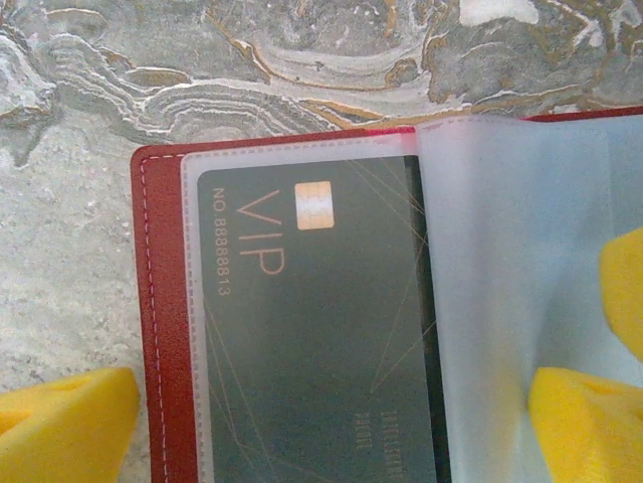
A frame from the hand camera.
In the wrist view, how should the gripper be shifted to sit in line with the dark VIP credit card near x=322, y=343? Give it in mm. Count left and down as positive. (+2, -9)
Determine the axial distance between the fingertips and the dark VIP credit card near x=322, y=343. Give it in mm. 7
